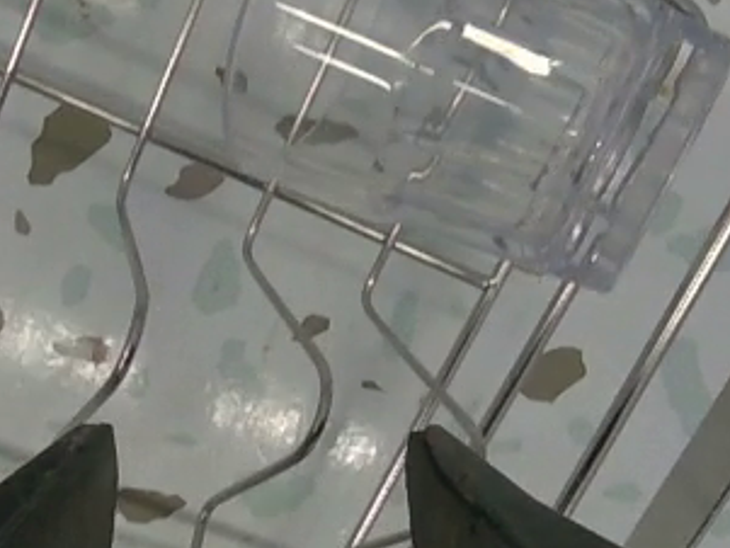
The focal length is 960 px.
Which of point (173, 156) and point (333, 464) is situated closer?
point (173, 156)

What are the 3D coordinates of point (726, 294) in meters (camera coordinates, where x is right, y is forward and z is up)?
(0.096, 0.266, -0.006)

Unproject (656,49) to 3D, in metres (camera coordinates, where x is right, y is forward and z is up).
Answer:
(0.047, 0.163, 0.036)

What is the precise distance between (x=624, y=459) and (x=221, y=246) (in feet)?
0.423

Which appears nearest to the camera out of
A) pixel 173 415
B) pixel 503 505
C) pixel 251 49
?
pixel 503 505

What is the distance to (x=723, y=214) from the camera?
0.838 ft

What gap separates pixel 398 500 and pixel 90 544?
6.10 inches

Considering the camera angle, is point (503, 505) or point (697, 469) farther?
point (697, 469)

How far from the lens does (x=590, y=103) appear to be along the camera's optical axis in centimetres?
16.5

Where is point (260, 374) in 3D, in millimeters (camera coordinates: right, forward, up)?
(-28, 251, -27)

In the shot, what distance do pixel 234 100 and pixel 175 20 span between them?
0.023m

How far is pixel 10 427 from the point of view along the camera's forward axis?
24.3 centimetres

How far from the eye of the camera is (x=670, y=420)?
0.273 meters

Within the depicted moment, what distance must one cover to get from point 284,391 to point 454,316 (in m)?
0.049

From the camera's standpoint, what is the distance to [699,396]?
10.73 inches

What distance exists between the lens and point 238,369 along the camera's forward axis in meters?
0.249

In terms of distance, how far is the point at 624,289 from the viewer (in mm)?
260

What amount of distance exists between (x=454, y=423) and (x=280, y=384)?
0.162 ft

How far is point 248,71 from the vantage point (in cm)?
22.9

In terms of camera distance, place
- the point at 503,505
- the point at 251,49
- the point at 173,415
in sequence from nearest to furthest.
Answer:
1. the point at 503,505
2. the point at 251,49
3. the point at 173,415

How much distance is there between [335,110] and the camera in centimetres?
23.5

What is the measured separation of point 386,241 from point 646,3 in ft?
0.321

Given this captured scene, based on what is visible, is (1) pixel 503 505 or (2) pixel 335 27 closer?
(1) pixel 503 505
